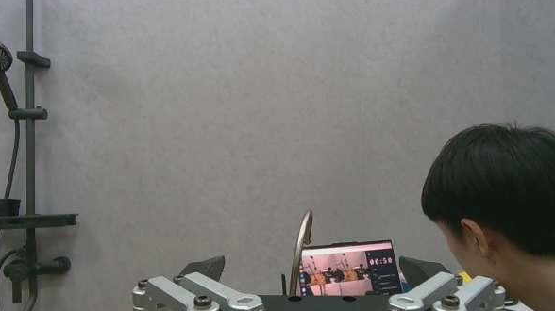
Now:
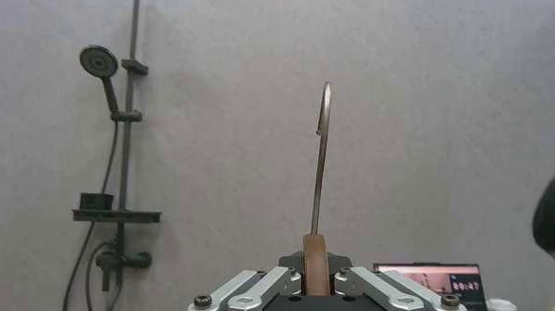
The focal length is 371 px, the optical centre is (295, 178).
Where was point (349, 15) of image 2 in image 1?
[263, 6]
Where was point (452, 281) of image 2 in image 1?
[368, 257]
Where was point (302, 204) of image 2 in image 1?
[226, 195]
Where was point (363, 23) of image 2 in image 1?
[277, 14]
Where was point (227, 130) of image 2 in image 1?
[144, 125]
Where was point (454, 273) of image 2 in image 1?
[370, 250]
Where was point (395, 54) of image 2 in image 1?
[309, 44]
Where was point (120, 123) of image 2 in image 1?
[21, 122]
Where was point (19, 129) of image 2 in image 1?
out of view
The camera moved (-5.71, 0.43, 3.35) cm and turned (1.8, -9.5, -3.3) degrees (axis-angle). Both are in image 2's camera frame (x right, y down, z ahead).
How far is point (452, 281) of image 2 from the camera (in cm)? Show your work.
In image 1: (368, 257)
Lens distortion: small
With the camera's turn undone = (368, 257) rotated by (-1.8, 9.5, 3.3) degrees = (430, 280)
Disparity in x = 430 - 452 = -22 px
Pixels from centre = 430 - 295 = 135 px
Depth = (focal length × move right - pixels from centre × move ahead) / disparity = (371 × (-5.71) - 135 × 3.35) / (-22) = (-2118.41 - 452.25) / (-22) = -2570.66 / (-22) = 116.8 cm
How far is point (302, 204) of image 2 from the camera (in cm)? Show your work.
In image 1: (226, 195)
Lens distortion: small
With the camera's turn undone = (226, 195) rotated by (-1.8, 9.5, 3.3) degrees = (287, 204)
Disparity in x = 287 - 302 = -15 px
Pixels from centre = 287 - 295 = -8 px
Depth = (focal length × move right - pixels from centre × move ahead) / disparity = (371 × (-5.71) - (-8) × 3.35) / (-15) = (-2118.41 - (-26.8)) / (-15) = -2091.61 / (-15) = 139.4 cm
